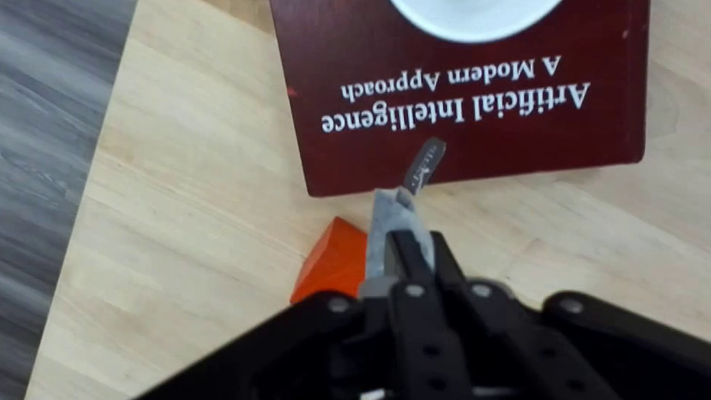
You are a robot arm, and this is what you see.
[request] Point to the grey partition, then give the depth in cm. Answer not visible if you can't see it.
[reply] not visible
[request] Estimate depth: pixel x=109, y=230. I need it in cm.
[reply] 41.3
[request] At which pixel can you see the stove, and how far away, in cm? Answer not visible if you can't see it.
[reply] not visible
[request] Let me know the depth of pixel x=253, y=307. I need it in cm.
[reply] 42.5
